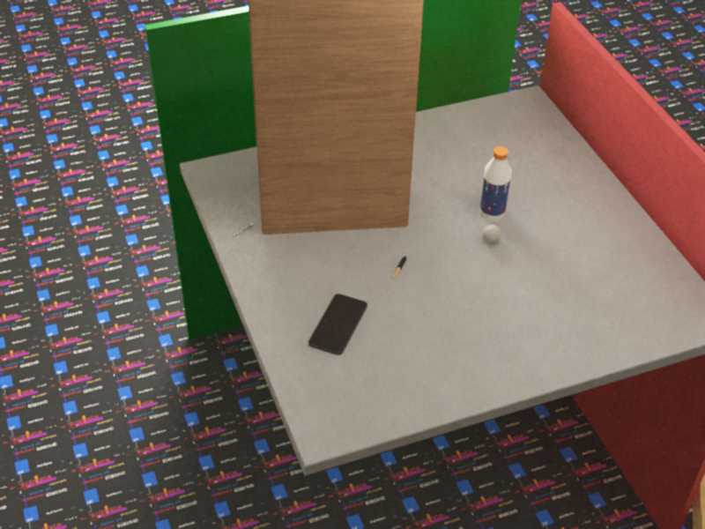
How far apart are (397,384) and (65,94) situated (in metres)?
2.432

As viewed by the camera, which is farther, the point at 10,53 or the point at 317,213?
the point at 10,53

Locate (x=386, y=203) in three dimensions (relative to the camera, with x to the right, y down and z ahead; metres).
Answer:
(0.072, -0.131, 2.303)

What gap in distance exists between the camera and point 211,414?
295.9cm

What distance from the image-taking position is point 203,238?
2903 millimetres

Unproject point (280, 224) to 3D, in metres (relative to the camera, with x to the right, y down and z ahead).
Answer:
(-0.154, -0.086, 2.316)

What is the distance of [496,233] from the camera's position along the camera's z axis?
2296 millimetres

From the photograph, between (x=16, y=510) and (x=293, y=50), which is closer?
(x=293, y=50)

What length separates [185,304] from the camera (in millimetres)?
3048

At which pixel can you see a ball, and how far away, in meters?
(492,234), 2.294 meters

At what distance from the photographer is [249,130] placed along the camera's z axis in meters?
2.715

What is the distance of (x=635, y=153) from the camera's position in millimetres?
2405

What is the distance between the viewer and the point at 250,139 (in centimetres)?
273.5

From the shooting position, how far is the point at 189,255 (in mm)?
2926

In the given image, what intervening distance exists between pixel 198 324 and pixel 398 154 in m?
1.129

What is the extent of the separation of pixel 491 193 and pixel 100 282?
1.477 m

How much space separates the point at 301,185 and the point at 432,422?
584 millimetres

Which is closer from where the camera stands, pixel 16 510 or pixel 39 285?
pixel 16 510

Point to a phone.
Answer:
[337, 324]
